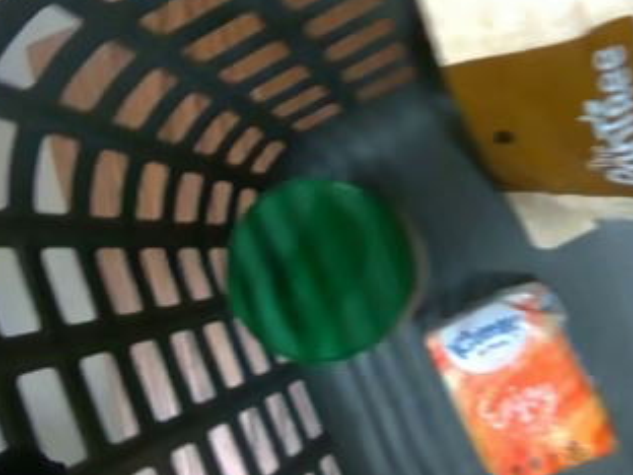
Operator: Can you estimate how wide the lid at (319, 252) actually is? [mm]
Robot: 65 mm.
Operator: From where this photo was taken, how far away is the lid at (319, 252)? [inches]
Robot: 8.9 in.
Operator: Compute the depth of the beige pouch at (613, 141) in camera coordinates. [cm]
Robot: 21.7 cm.
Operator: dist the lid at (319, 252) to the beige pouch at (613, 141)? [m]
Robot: 0.105 m.
